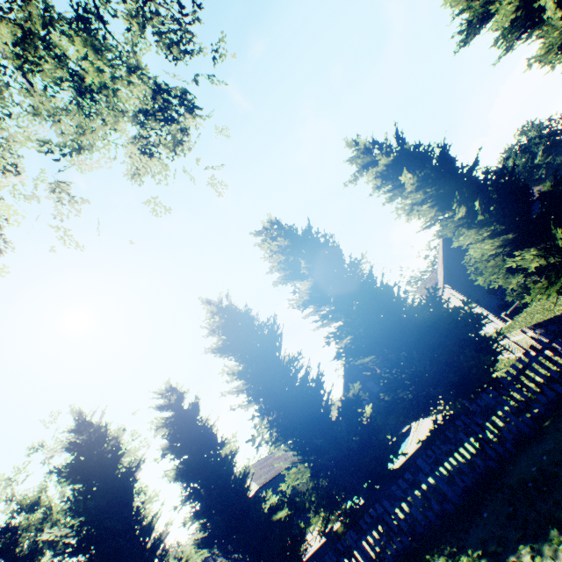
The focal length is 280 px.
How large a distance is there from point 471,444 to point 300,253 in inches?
338

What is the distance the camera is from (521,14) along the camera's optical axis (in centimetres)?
1308

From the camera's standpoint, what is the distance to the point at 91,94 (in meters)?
9.40

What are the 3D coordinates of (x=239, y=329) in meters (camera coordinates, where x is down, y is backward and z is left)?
(2.40, -13.83, 2.05)

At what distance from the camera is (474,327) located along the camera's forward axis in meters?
8.69

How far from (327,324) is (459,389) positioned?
549 cm

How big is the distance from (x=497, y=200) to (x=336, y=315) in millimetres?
7122

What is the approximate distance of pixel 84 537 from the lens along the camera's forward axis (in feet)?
40.6

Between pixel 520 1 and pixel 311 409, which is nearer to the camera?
pixel 311 409

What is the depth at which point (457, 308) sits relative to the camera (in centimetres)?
982

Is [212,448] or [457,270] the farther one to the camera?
[457,270]

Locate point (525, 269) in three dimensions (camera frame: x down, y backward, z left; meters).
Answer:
(-0.47, -11.09, -9.65)

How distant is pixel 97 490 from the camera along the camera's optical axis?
13.8 metres

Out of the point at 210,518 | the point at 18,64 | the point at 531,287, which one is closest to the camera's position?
the point at 18,64

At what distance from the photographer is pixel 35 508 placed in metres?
24.8

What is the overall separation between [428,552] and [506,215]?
11.5m

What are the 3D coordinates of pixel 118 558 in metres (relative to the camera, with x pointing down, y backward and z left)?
(12.55, -12.73, 7.34)

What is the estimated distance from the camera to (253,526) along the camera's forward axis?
1057cm

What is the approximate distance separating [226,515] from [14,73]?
1490 cm

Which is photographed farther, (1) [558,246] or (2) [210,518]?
(2) [210,518]

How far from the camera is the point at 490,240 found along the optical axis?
447 inches

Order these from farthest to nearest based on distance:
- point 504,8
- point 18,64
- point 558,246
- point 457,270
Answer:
point 457,270, point 504,8, point 558,246, point 18,64

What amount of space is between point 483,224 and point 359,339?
687cm
